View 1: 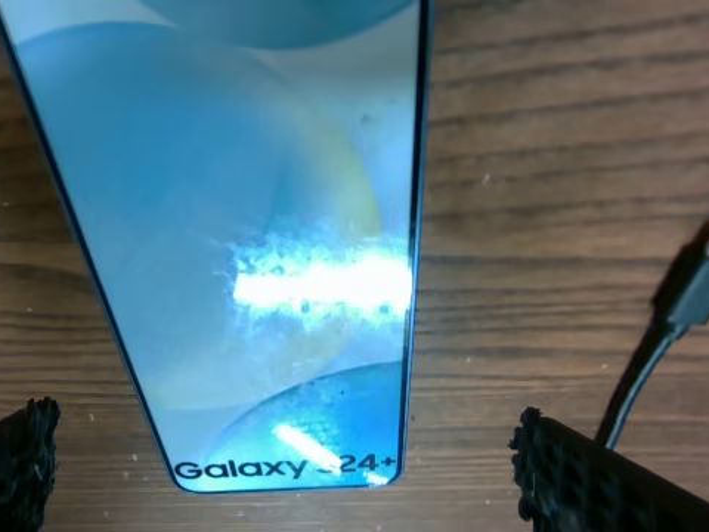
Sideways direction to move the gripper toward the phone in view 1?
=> left
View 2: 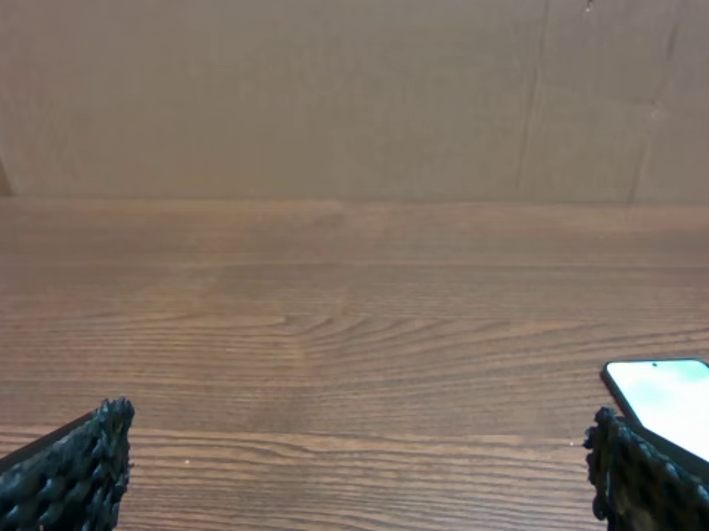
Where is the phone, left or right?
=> right
